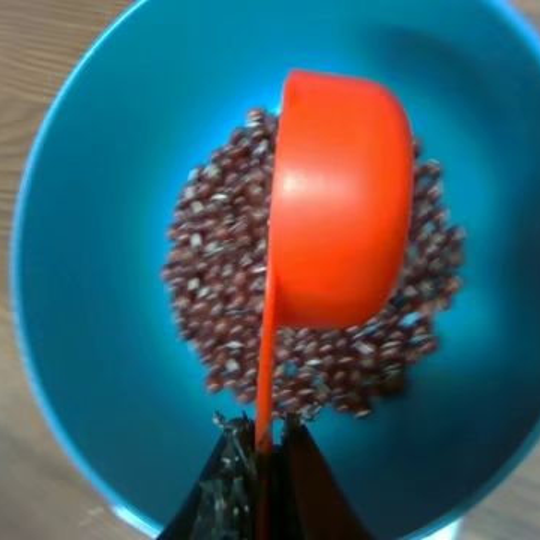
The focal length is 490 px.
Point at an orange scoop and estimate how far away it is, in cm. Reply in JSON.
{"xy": [341, 192], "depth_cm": 9.3}
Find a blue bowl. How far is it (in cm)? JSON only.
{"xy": [191, 59], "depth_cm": 17.0}
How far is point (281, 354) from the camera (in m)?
0.180
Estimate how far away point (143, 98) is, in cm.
17.3
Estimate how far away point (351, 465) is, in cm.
15.1
